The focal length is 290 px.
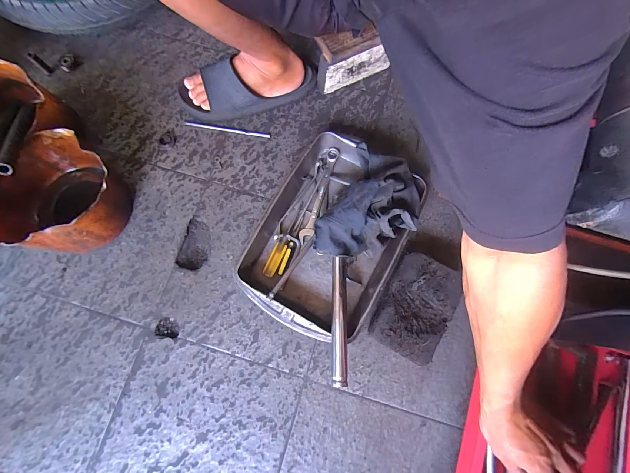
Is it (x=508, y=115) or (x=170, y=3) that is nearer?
(x=508, y=115)

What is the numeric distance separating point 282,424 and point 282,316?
186mm

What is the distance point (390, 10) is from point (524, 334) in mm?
313

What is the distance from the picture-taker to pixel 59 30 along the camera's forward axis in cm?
59.6

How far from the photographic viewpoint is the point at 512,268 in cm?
26.9

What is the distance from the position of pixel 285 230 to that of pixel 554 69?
0.46m

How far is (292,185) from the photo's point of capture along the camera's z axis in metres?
0.56

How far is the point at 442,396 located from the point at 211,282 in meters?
0.46

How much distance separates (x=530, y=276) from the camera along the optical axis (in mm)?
261

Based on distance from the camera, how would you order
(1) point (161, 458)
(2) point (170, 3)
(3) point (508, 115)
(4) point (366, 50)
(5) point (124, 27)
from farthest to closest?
(5) point (124, 27)
(4) point (366, 50)
(1) point (161, 458)
(2) point (170, 3)
(3) point (508, 115)

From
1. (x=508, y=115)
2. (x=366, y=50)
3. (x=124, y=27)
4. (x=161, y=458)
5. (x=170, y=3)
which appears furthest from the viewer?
(x=124, y=27)

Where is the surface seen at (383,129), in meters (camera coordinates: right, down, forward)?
(0.147, -0.227, 0.620)

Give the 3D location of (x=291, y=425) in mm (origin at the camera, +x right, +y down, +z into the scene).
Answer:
(-40, 323, 497)

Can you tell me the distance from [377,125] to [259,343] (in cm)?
49.7

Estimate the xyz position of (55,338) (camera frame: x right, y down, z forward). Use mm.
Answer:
(-458, 181, 514)

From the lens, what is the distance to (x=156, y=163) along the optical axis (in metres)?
0.59

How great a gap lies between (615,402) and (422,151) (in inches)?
20.21

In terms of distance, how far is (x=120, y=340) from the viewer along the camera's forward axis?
0.52 m

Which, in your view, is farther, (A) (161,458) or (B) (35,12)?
(B) (35,12)

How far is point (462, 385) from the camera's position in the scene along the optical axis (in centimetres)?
51.5

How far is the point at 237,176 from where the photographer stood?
590 millimetres

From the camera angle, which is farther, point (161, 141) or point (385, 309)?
point (161, 141)

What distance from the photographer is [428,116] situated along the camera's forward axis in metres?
0.24
